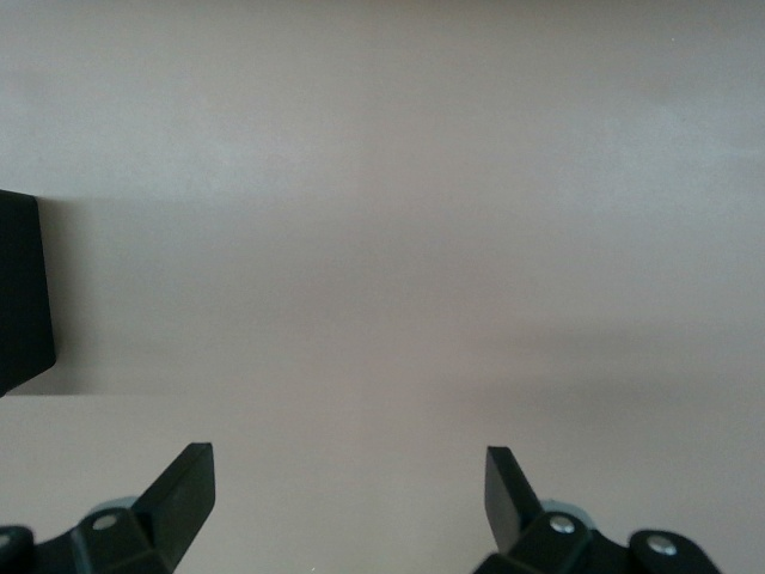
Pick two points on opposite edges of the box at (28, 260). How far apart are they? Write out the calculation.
True size ≈ 22.2 cm
Edge pixels: (28, 195), (28, 380)
Size in pixels = 380 - 195 = 185 px
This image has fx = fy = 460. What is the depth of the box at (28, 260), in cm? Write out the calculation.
Distance = focal length * true size / size in pixels = 460 * 22.2 / 185 = 55.2 cm
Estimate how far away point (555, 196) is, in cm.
56.4
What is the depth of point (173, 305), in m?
0.591
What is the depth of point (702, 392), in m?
0.595
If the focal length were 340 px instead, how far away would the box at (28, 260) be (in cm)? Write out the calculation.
Distance = focal length * true size / size in pixels = 340 * 22.2 / 185 = 40.8 cm
